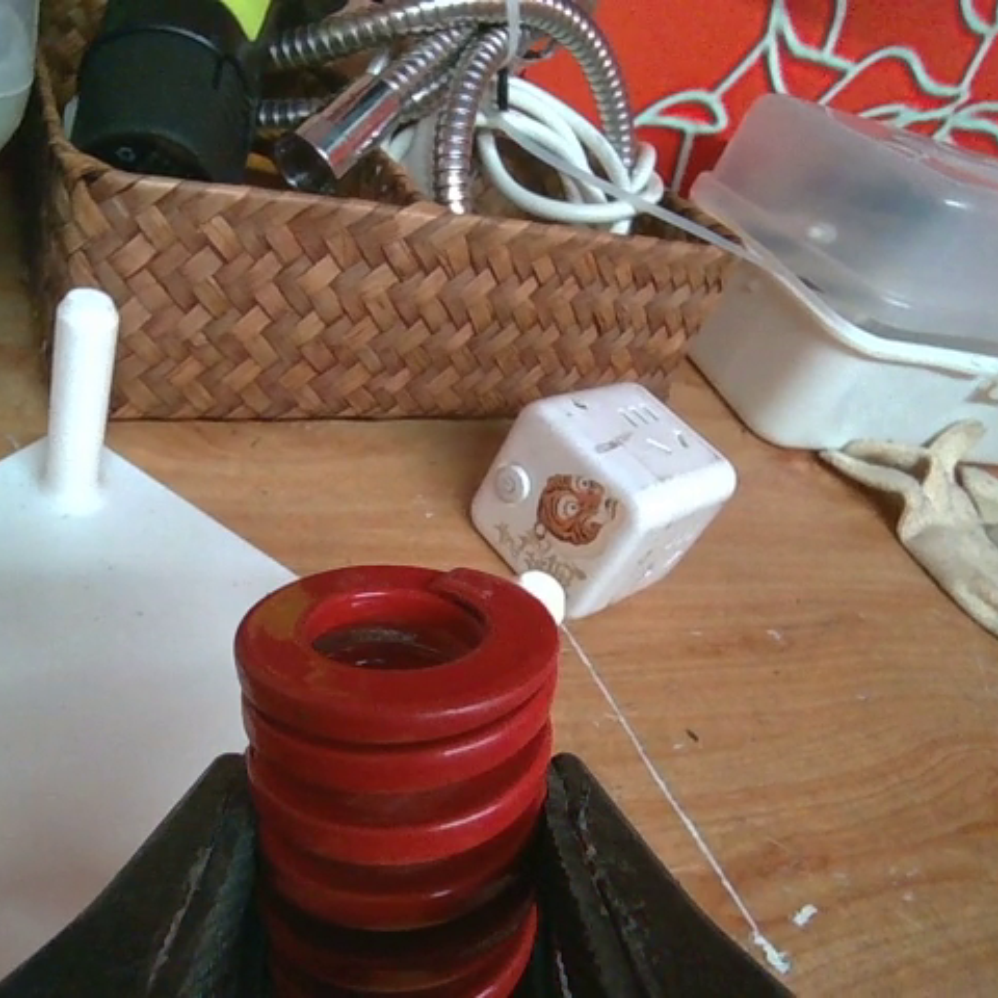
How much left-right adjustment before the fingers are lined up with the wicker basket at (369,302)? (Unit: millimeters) left: 11
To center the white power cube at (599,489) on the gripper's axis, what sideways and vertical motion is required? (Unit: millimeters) right: 59 and down: 28
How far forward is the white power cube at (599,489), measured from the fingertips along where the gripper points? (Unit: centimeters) 15.0
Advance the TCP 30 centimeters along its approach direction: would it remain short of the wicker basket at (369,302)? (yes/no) No.
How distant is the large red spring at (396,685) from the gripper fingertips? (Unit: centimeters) 3.5
